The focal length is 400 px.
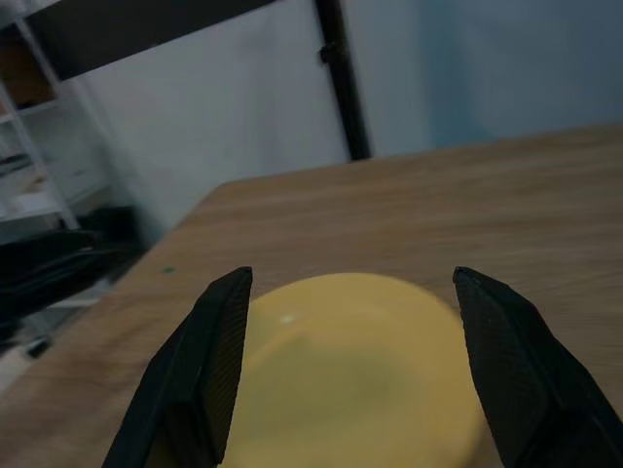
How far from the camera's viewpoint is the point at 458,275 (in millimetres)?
106

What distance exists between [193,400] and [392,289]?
0.260 metres

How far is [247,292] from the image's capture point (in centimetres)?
10.0

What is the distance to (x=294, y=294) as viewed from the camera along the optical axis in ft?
1.098

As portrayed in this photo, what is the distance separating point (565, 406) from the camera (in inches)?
2.45

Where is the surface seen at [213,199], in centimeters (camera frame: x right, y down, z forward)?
(-17.0, -4.7, 67.5)

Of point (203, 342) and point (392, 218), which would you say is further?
point (392, 218)

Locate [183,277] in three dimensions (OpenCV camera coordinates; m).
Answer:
(-0.145, 0.056, 0.440)

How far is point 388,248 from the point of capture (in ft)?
1.258

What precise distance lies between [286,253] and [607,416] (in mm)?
375

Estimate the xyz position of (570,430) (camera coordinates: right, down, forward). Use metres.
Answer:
(0.041, 0.032, 0.063)

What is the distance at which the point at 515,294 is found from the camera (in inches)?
3.39

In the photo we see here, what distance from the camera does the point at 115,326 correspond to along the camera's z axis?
15.16 inches

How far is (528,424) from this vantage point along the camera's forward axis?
70 millimetres

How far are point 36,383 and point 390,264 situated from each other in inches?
12.68

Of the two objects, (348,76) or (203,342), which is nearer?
(203,342)

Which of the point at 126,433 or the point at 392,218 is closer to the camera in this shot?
the point at 126,433

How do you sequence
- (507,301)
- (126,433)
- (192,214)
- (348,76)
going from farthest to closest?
1. (348,76)
2. (192,214)
3. (507,301)
4. (126,433)

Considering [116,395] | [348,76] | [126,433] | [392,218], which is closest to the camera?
[126,433]

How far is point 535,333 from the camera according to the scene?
7.4 cm

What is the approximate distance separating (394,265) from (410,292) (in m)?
0.057

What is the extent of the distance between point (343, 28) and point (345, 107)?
0.557 ft

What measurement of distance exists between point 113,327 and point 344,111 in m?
0.731
